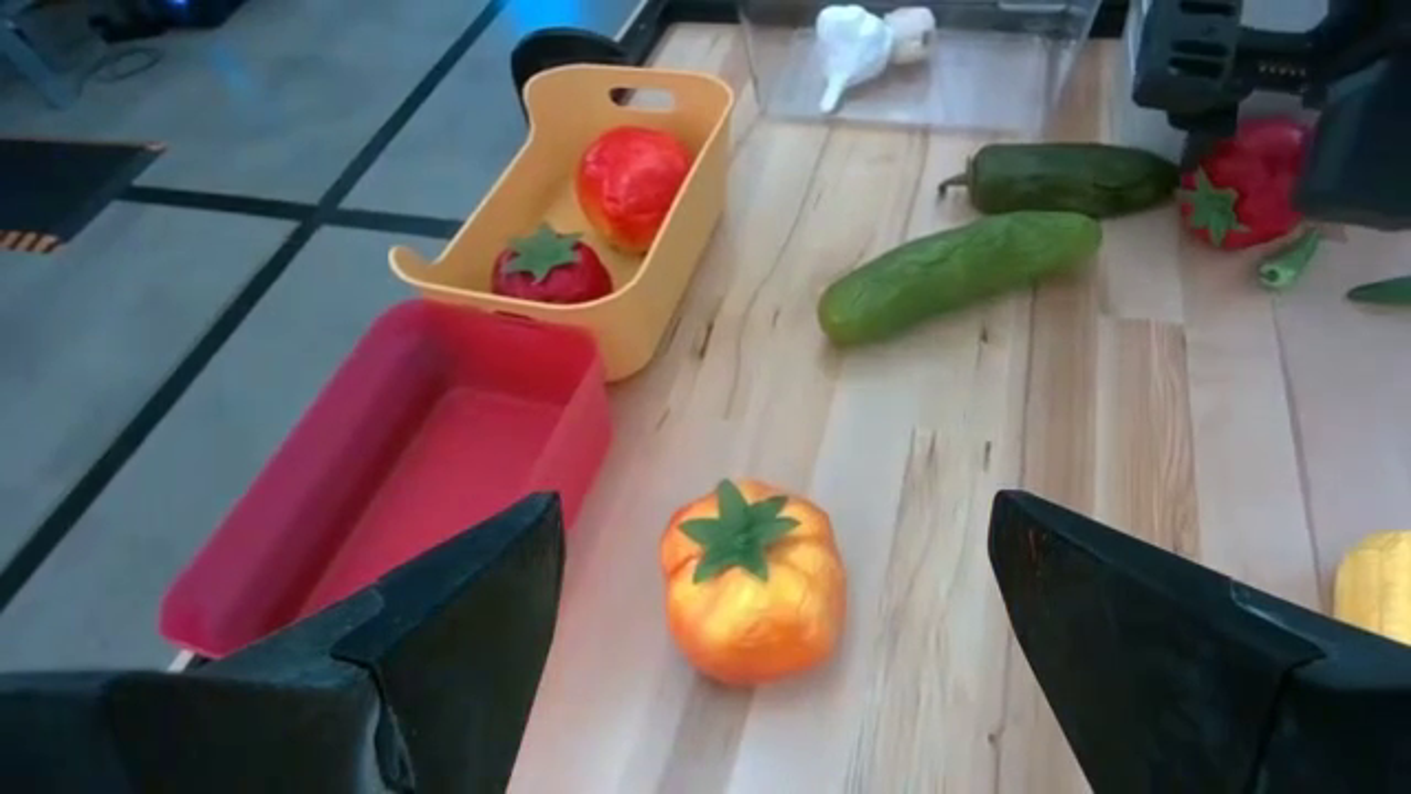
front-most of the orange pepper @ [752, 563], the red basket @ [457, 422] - The orange pepper.
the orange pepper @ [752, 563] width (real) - 0.069 metres.
